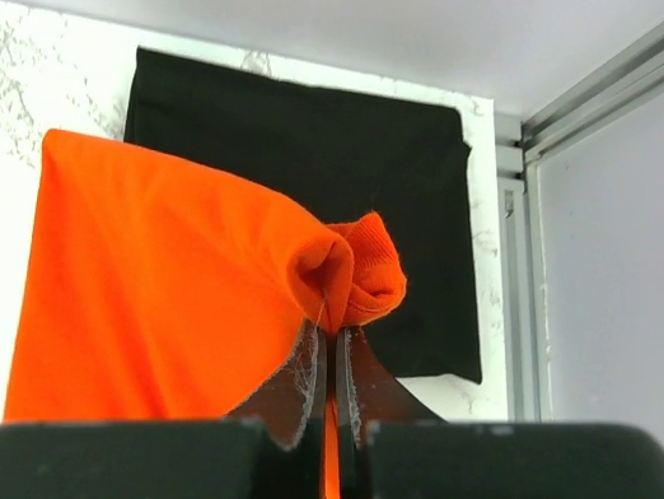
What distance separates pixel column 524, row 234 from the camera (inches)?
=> 16.8 inches.
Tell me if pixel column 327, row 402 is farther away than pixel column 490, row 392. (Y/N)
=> N.
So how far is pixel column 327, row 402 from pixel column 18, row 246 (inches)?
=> 10.8 inches.
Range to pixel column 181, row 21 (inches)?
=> 13.2 inches.
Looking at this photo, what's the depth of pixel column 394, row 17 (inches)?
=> 12.8 inches.
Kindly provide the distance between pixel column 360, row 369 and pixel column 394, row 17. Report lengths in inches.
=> 11.2 inches.
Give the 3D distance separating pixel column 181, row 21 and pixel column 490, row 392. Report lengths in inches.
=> 13.2 inches.
